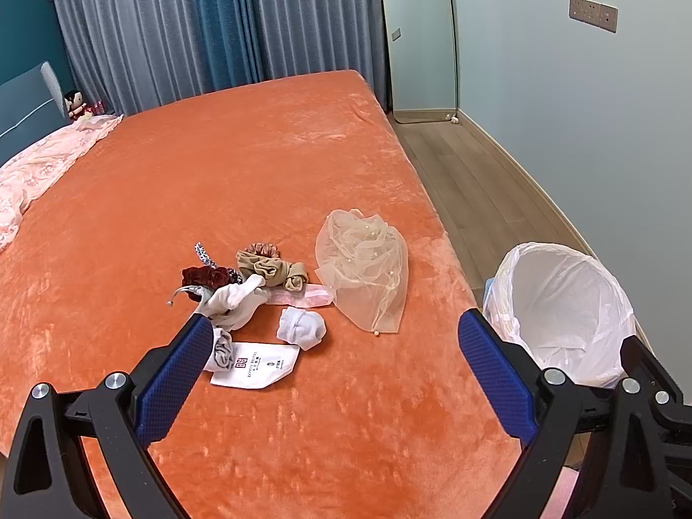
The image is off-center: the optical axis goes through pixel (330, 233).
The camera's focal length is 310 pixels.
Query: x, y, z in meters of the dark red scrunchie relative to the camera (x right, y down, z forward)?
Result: [-0.174, 0.070, 0.381]
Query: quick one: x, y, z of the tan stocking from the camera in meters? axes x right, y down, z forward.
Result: [-0.087, 0.066, 0.438]
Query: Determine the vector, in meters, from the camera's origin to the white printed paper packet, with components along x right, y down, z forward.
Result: [-0.096, 0.176, 0.358]
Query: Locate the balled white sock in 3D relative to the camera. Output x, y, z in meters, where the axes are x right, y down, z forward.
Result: [-0.037, 0.123, 0.364]
